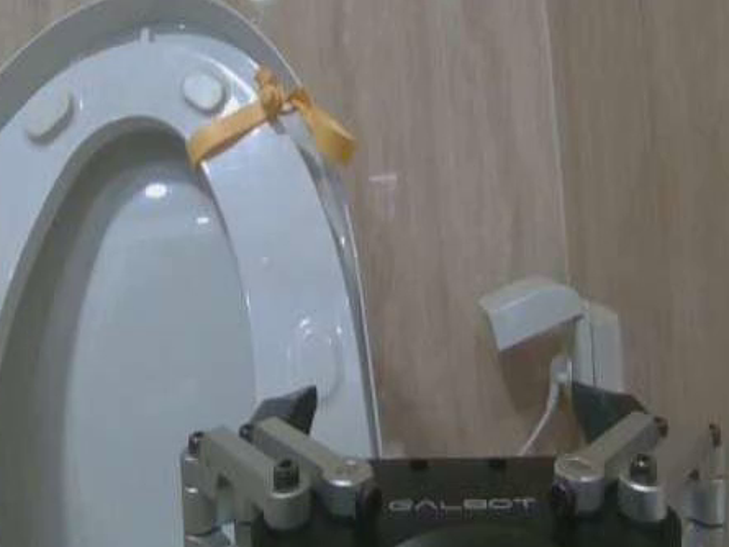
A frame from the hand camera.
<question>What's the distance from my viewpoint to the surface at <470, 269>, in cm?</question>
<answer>67.4</answer>
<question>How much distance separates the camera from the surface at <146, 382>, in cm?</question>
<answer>46.5</answer>
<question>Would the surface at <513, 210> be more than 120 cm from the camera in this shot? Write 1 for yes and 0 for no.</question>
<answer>0</answer>
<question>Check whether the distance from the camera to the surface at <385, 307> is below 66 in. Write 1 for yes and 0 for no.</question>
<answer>1</answer>
